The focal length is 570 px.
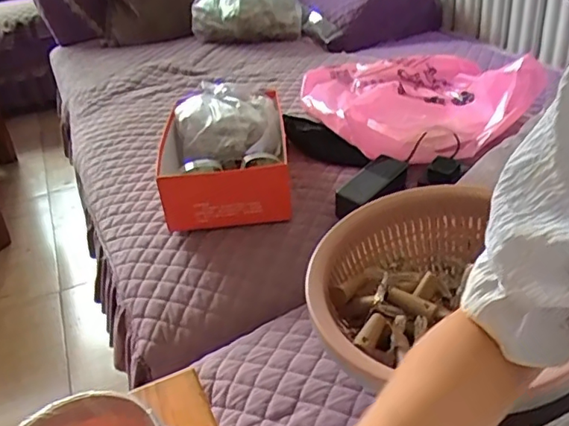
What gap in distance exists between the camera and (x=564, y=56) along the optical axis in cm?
123.2

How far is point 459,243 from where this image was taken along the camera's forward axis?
2.191ft

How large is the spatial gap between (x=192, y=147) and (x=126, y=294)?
0.270 metres

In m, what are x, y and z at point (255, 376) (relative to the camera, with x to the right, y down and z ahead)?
(-0.033, 0.187, 0.648)

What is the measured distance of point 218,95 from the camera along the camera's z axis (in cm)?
94.5

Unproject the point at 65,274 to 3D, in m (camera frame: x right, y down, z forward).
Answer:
(-0.605, 0.170, 1.569)

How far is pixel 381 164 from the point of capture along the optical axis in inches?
34.69

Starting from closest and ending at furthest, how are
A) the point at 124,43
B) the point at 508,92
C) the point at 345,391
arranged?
the point at 345,391 → the point at 508,92 → the point at 124,43

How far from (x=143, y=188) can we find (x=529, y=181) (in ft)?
2.550

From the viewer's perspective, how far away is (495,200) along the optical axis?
343 millimetres

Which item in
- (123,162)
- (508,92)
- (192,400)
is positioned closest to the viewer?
(192,400)

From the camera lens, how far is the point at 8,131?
2.364 meters

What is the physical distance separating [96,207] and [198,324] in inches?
15.84

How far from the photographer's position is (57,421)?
1.366 ft

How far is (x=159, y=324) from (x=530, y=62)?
68.2 cm

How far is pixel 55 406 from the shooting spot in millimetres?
414

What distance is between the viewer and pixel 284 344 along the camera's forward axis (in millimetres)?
680

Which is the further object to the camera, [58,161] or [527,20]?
[58,161]

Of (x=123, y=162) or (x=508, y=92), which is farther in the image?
(x=123, y=162)

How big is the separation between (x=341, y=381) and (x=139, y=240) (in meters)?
0.425

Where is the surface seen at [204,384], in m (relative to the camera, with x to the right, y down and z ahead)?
(-0.096, 0.206, 0.679)

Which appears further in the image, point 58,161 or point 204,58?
point 58,161

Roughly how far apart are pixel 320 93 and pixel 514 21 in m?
0.566
